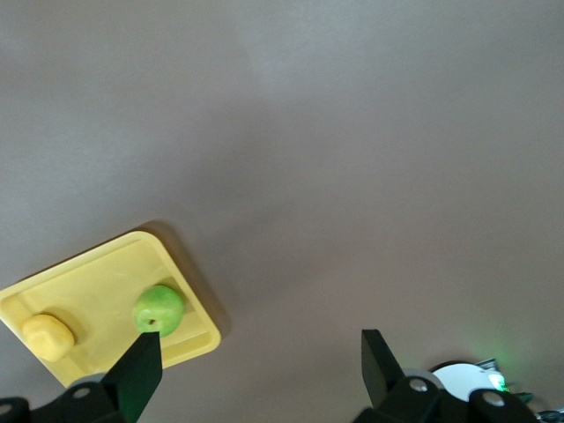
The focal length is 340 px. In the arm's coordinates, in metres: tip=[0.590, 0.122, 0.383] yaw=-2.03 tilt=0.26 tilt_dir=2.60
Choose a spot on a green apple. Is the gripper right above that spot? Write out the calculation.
Green apple: at (159, 307)
Going straight down, the gripper lands at: (279, 160)
Error right in the picture ≈ -0.193 m
Error up in the picture ≈ -0.225 m
Picture right, in the arm's axes = (cos(yaw), sin(yaw)) = (cos(-2.03), sin(-2.03)) = (-0.443, -0.896)
Picture up, in the arm's axes = (-sin(yaw), cos(yaw)) = (0.896, -0.443)
Move = error right * picture right + error up * picture up = -0.193 * (-0.443, -0.896) + (-0.225) * (0.896, -0.443) = (-0.116, 0.273) m
New position = tip + move = (0.590, 0.122) + (-0.116, 0.273) = (0.474, 0.395) m
Distance to move = sqrt((-0.116)^2 + 0.273^2) = 0.297 m
Lined up (within 0.02 m)? 0.297 >= 0.02, so no
